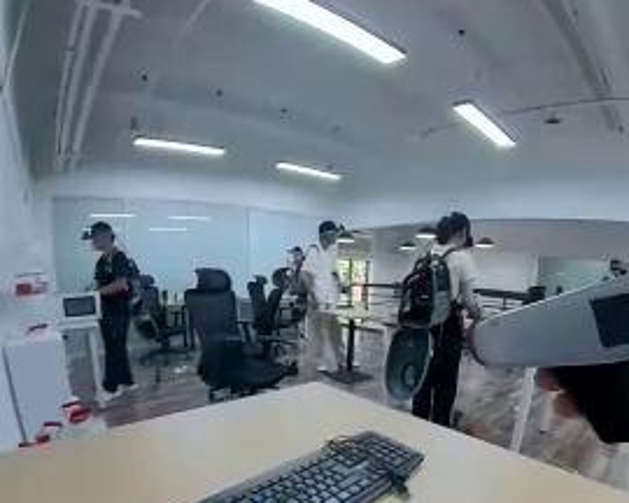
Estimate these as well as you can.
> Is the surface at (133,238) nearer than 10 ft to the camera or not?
no
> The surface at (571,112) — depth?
13.3 ft
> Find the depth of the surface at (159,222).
17.0 ft
